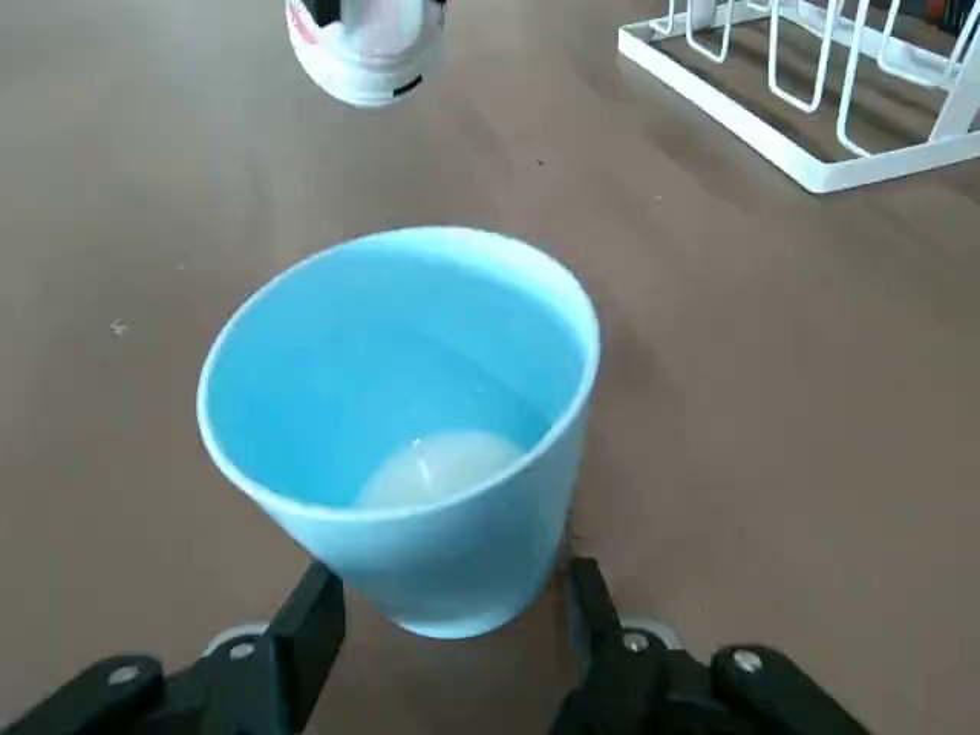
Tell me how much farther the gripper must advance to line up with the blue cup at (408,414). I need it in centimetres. 1.5
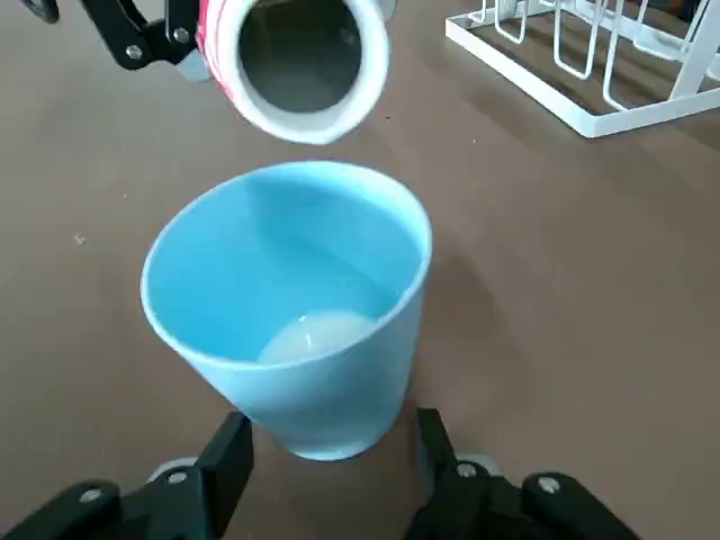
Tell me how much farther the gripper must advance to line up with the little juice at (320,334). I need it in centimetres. 1.8
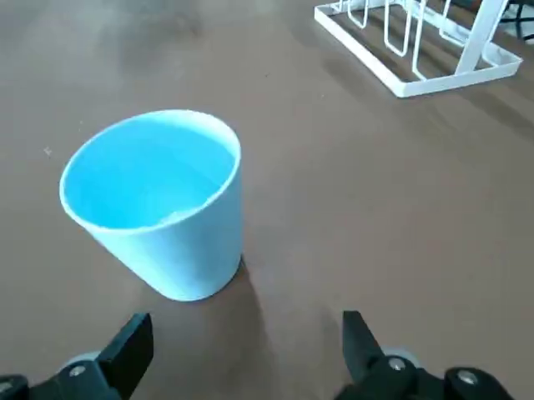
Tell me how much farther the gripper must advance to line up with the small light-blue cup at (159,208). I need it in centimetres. 4.6
